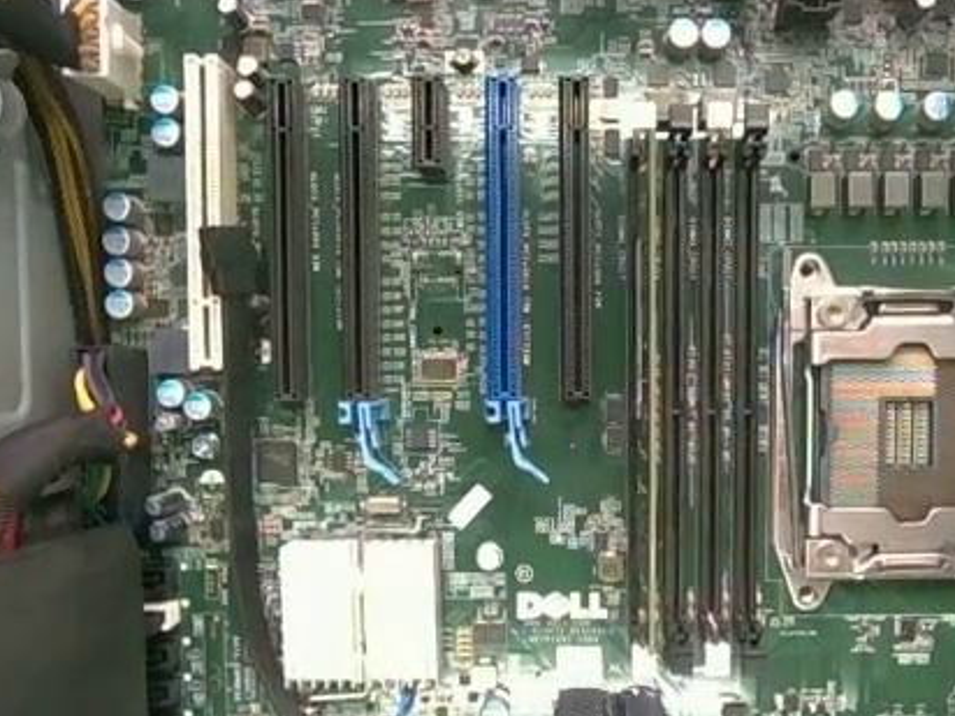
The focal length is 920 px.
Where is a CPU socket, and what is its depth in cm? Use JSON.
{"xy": [902, 388], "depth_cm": 26.3}
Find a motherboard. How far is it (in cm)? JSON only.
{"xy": [666, 376], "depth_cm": 26.4}
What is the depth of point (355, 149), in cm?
25.6
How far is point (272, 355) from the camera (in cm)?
25.8
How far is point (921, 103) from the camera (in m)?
0.256
